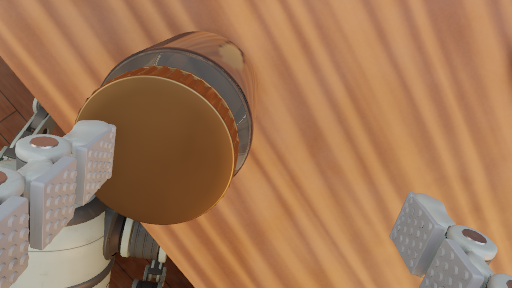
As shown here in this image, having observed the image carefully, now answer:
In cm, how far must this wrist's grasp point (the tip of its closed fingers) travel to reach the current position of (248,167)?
16.1

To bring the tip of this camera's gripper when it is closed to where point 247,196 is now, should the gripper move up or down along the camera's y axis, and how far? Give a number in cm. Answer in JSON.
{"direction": "down", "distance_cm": 3.0}

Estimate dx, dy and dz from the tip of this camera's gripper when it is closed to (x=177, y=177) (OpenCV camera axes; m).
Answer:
(-0.037, 0.000, 0.020)

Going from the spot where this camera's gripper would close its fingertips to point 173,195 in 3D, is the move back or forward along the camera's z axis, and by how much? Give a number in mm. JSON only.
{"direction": "forward", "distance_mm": 24}

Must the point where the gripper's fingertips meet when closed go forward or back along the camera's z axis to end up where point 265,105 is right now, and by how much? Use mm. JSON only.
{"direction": "forward", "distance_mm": 140}

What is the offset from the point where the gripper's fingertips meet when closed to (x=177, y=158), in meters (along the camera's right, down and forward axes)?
(-0.037, -0.009, 0.016)

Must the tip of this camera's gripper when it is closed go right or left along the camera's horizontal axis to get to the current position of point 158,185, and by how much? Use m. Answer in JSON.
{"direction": "left", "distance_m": 0.046}

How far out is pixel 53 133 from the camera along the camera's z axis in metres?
1.121

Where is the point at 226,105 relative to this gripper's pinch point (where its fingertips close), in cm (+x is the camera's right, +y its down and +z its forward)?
(-1.6, -3.4, 2.7)

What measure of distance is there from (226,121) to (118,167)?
53mm

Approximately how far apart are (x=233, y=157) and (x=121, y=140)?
50mm

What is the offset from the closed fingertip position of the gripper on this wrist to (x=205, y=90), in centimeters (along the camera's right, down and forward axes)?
(-2.4, -3.9, 1.5)

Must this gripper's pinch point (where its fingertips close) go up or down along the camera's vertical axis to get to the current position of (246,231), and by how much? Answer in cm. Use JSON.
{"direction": "down", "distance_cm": 6.3}

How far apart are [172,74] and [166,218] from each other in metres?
0.068

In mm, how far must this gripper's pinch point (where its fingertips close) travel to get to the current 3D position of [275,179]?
165

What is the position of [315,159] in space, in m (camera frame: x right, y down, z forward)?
(0.049, 0.013, 0.305)

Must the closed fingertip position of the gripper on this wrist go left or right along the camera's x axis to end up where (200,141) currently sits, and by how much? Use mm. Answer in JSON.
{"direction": "left", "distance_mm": 26}

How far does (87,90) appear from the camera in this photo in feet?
0.951

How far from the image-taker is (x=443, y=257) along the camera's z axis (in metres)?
0.119

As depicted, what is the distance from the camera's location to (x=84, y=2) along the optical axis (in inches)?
10.47
